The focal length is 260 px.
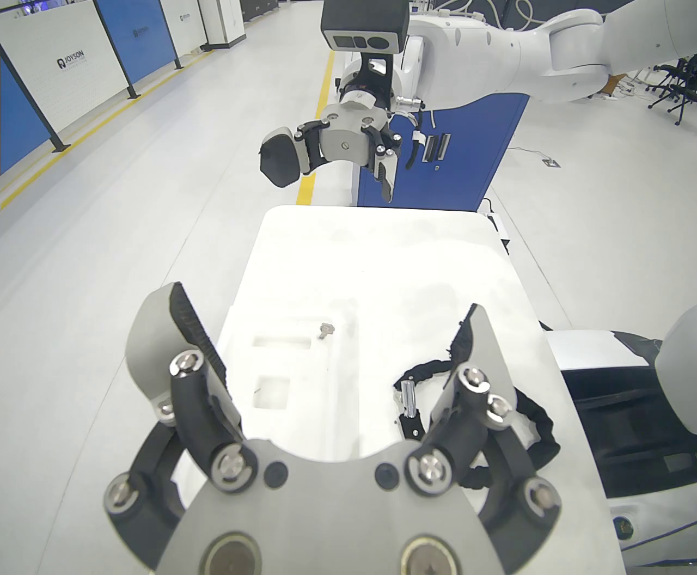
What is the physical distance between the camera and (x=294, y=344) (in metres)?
0.430

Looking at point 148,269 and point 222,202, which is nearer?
point 148,269

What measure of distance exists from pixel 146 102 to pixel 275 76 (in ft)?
5.585

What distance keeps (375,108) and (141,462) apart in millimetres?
331

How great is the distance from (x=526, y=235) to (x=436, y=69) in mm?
1641

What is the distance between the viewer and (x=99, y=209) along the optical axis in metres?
1.732

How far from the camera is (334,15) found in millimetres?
190

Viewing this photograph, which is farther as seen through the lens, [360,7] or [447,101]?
[447,101]

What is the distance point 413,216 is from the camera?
69.0 cm

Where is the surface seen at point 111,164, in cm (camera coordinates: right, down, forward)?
(-191.3, -110.1, 212.0)

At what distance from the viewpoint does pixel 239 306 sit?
514 mm

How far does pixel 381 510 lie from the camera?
52 mm

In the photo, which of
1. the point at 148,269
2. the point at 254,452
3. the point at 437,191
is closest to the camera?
the point at 254,452

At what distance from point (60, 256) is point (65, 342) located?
2.237 ft

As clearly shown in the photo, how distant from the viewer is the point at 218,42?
14.657 ft

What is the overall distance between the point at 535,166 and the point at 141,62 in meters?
4.920

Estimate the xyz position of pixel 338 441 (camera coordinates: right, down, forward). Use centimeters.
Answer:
(0.7, 19.8, 34.3)

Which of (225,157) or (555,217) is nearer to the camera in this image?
(555,217)

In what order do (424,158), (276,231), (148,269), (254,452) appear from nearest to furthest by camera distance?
(254,452) < (276,231) < (424,158) < (148,269)

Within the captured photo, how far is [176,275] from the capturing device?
136.4cm

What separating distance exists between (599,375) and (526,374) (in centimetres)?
47.1

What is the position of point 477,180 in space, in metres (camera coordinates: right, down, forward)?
(0.678, -0.527, 1.199)

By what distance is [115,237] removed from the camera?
1553 mm
